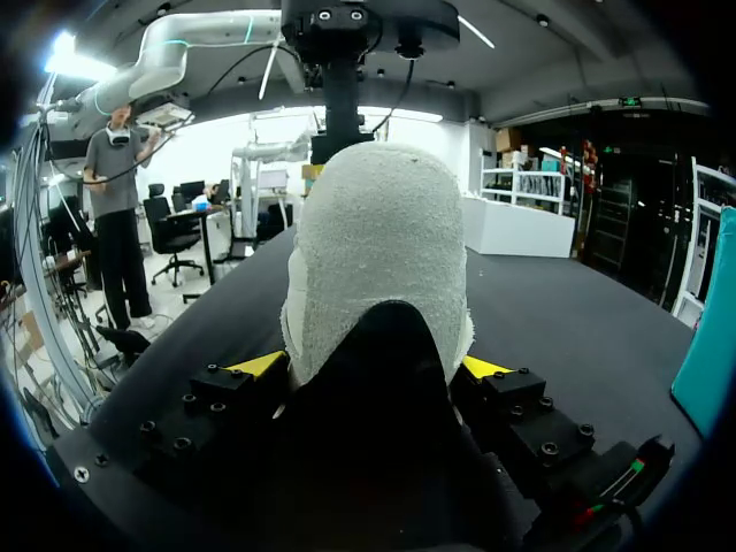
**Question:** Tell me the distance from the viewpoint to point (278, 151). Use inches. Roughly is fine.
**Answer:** Around 62 in.

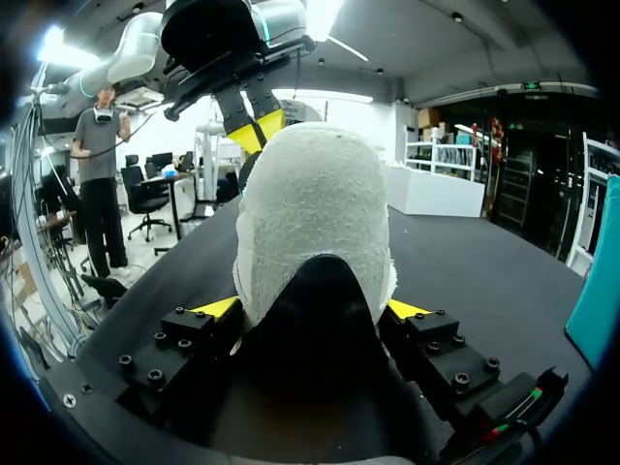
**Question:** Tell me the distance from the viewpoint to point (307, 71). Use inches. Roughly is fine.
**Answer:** Around 149 in.

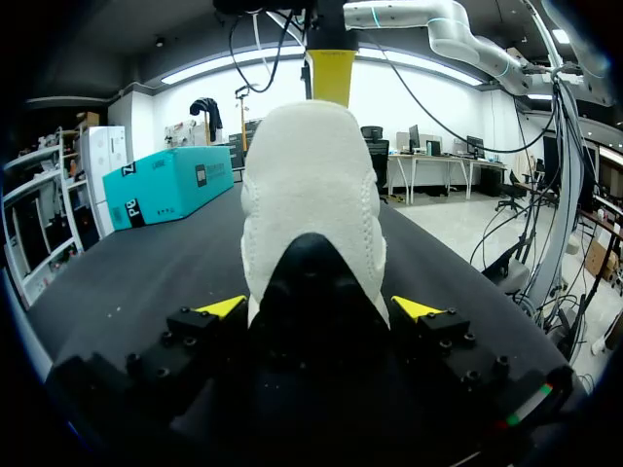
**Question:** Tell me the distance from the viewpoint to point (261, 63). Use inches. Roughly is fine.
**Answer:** Around 94 in.

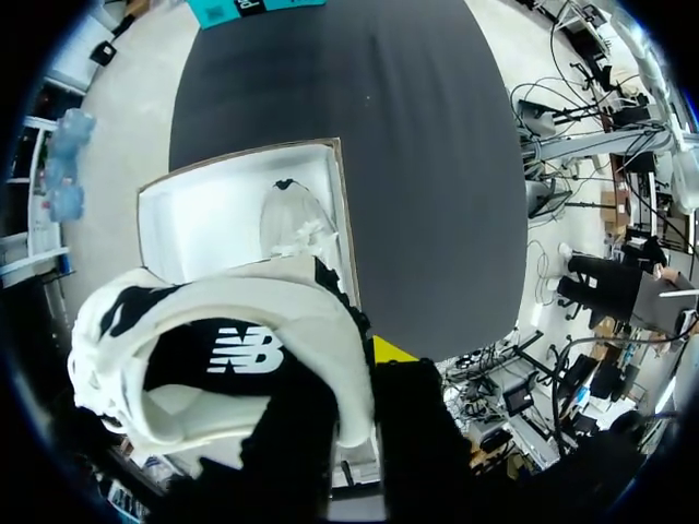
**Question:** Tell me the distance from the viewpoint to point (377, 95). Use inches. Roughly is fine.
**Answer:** Around 13 in.

